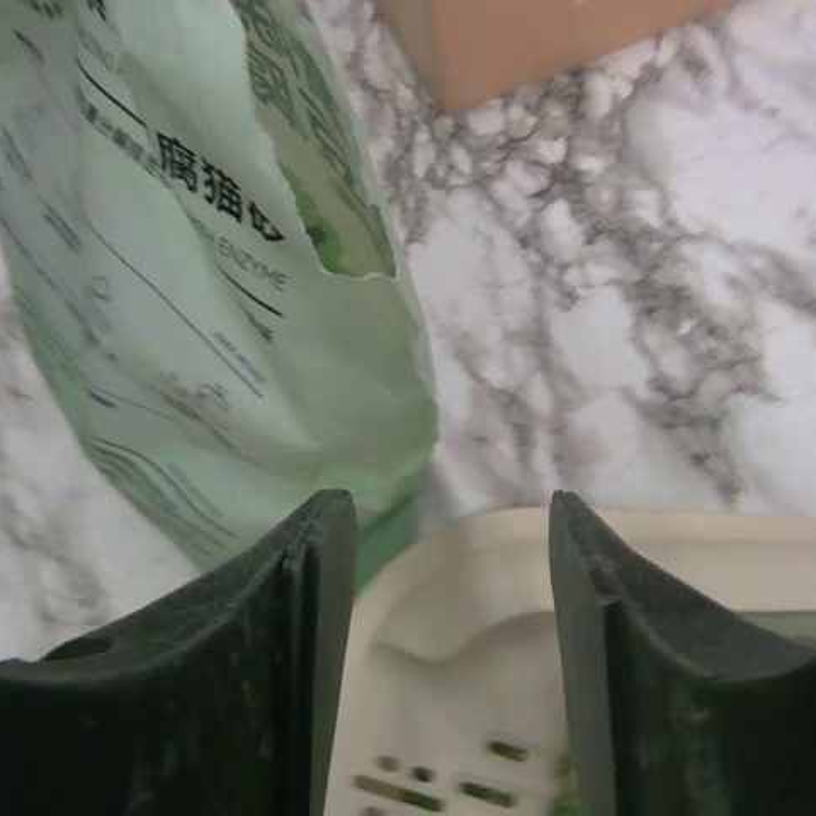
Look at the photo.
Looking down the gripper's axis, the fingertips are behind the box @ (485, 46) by 32.5 cm.
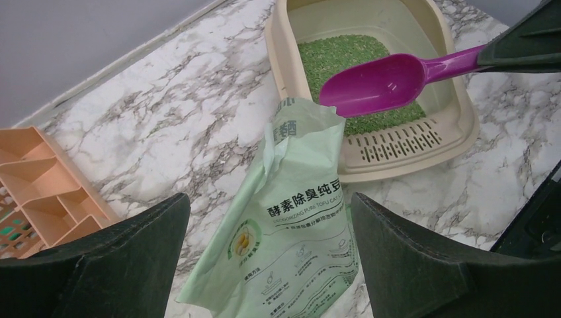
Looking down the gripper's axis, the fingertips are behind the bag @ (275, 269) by 2.4 cm.
